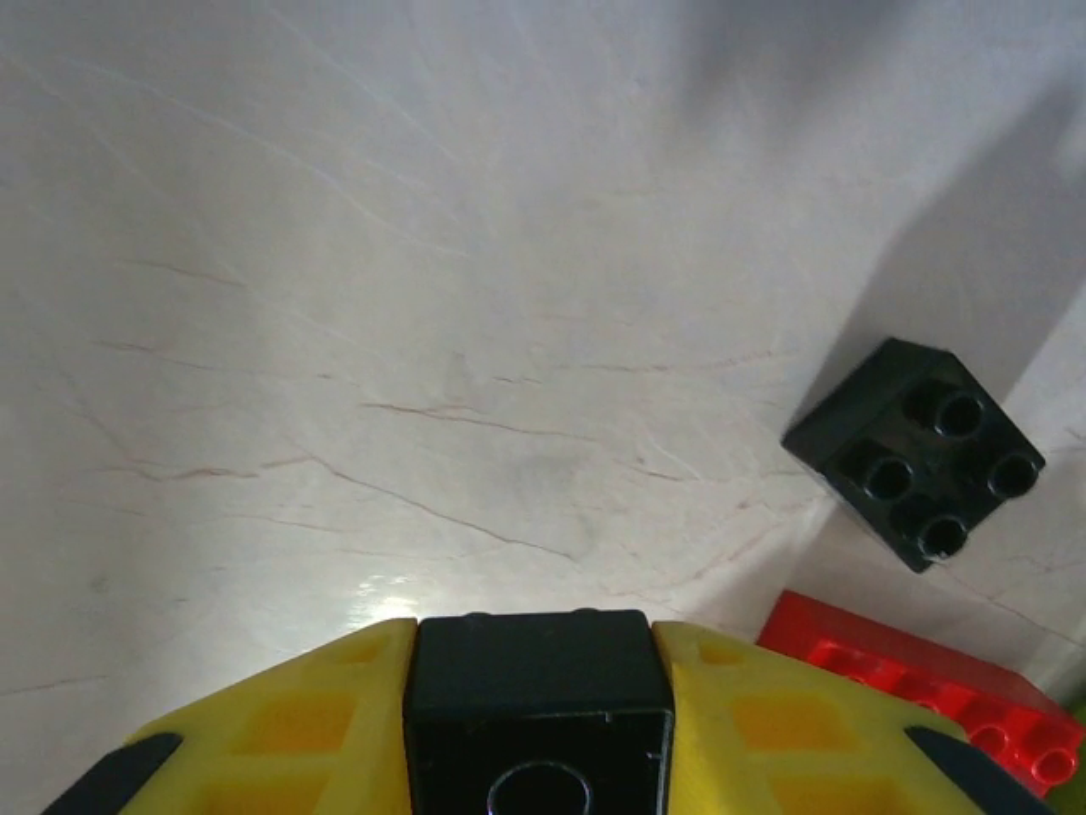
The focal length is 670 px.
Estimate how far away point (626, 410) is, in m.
0.14
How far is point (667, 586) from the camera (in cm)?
14.7
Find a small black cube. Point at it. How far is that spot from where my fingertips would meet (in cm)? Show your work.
Where the fingertips would meet: pixel (539, 661), depth ≈ 9.3 cm
Small black cube: pixel (910, 440), depth ≈ 12.0 cm
Ahead = object depth - fingertip depth = 12.0 - 9.3 = 2.7 cm
Right of the fingertips ≈ 6.8 cm
Down from the fingertips ≈ -3.0 cm
Total distance = √(ahead² + right² + down²) = √(2.7² + 6.8² + (-3.0)²) = 7.9 cm
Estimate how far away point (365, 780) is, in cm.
6.1
